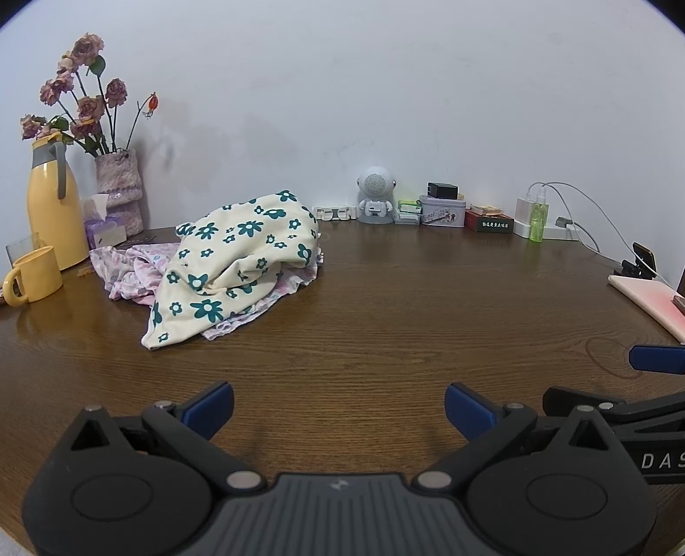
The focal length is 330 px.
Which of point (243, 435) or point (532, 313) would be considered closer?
point (243, 435)

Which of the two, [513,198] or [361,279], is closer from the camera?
[361,279]

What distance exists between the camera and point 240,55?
0.643 m

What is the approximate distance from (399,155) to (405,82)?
189 millimetres

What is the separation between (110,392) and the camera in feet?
0.700

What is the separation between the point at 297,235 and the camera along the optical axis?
0.408m

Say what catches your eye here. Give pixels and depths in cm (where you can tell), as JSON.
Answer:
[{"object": "pink patterned garment", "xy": [127, 272], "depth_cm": 37.6}, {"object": "yellow jug", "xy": [52, 211]}, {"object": "brown wooden table", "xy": [383, 307], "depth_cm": 35.4}, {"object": "robot figurine", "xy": [374, 201], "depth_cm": 73.2}, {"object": "green bottle", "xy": [537, 220], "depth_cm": 64.2}]

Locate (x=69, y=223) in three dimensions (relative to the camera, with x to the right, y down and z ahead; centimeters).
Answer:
(-58.7, -13.8, 51.6)

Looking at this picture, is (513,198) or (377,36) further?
(513,198)

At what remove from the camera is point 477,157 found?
727 millimetres

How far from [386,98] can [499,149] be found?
0.304 meters

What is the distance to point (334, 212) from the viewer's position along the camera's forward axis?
0.752m

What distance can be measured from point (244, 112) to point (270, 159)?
141 millimetres

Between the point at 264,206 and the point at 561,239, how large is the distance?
70.1 cm

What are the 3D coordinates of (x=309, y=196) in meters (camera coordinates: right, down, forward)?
(-0.079, -0.201, 0.781)

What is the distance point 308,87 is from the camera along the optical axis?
682mm

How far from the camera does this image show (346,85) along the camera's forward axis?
678 mm

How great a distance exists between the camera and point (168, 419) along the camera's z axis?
0.260 feet
